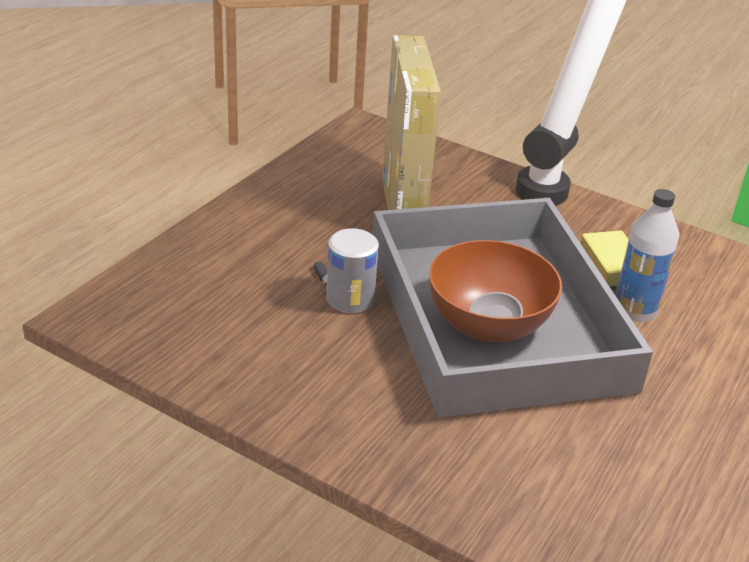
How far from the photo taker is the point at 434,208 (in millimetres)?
1726

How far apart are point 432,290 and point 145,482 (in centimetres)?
87.4

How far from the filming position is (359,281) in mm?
1577

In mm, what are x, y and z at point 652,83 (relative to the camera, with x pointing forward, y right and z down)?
(3736, 970, -691)

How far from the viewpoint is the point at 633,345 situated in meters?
1.497

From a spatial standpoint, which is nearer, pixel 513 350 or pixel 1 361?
pixel 513 350

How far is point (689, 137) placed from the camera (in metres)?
3.428

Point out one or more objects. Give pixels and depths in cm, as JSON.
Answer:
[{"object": "bowl", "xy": [490, 274], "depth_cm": 165.6}, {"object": "bottle", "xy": [649, 259], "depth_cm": 157.3}]

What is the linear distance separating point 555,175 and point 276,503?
0.831 metres

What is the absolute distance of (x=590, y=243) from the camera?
174.3 centimetres

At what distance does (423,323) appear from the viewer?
4.874 ft

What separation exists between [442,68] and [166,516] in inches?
84.92

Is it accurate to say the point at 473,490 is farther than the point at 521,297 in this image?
No

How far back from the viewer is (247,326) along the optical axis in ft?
5.176

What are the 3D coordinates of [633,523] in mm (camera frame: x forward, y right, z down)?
(1314, 318, 298)

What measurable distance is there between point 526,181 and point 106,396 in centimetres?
103.6

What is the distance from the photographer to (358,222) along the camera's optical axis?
71.61 inches
